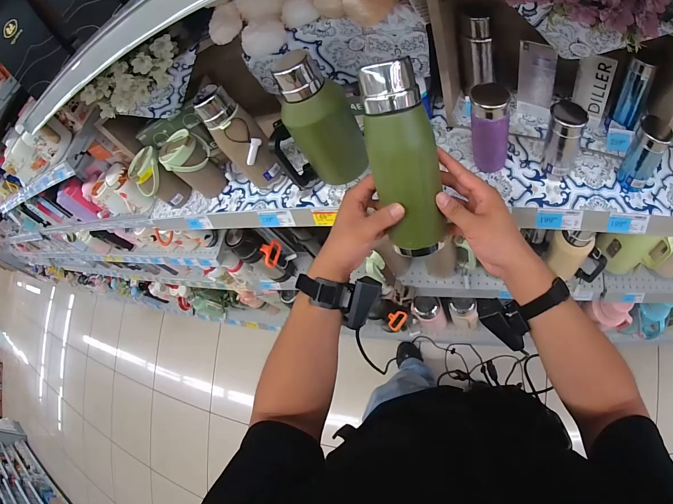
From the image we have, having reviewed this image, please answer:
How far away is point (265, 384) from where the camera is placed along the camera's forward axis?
41.6 centimetres

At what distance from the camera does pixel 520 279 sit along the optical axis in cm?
35.6

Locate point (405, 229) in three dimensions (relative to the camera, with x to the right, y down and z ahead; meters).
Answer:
(0.081, -0.027, 0.410)

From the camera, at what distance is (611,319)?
87.6cm

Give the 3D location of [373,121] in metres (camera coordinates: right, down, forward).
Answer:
(0.035, -0.138, 0.352)

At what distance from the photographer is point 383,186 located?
38.2 centimetres

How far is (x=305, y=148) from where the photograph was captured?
20.91 inches

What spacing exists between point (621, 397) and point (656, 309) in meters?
0.902

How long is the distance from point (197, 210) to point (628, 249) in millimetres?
1114

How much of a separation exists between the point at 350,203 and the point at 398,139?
11.5cm

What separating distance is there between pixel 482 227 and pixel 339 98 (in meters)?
0.284

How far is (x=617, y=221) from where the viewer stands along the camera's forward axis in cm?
42.7

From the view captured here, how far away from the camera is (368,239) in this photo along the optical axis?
0.402m

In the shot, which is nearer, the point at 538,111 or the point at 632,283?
the point at 538,111

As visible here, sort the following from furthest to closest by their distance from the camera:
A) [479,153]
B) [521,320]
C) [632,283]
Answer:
[632,283] → [479,153] → [521,320]

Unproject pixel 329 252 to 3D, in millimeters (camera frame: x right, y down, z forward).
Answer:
(-8, 1, 432)

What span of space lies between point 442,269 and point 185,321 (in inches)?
62.29

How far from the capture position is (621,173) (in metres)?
0.417

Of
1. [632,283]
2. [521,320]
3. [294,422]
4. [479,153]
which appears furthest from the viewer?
[632,283]

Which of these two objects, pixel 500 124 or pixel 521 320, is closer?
pixel 521 320

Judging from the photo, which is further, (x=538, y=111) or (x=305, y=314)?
(x=538, y=111)

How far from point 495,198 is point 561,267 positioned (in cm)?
55.7

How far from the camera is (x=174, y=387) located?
1.850m
